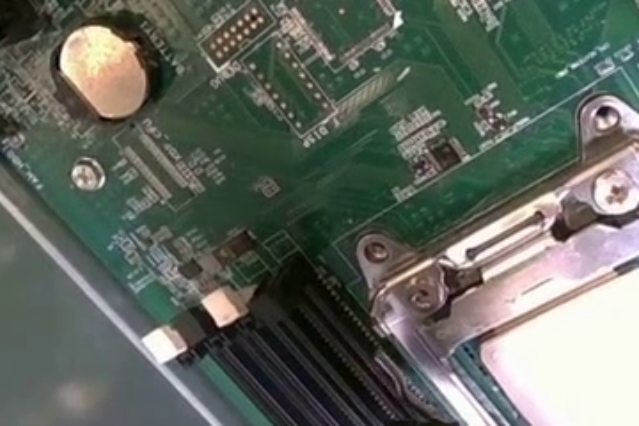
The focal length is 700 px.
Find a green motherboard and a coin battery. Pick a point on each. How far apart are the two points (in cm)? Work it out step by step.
Green motherboard: at (334, 27), depth: about 13.9 cm
Coin battery: at (105, 71), depth: about 14.8 cm
Difference in the image plane: about 4.9 cm
Depth difference = 14.8 - 13.9 = 0.9 cm
Straight-line distance = sqrt(difference in the image plane^2 + depth difference^2) = sqrt(4.9^2 + 0.9^2) = 5.0 cm
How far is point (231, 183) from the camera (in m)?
0.160
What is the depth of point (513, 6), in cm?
13.1
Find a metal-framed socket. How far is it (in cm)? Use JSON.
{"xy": [599, 194], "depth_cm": 13.8}
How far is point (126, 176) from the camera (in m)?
0.165
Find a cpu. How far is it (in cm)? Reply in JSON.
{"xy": [607, 359], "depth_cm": 15.2}
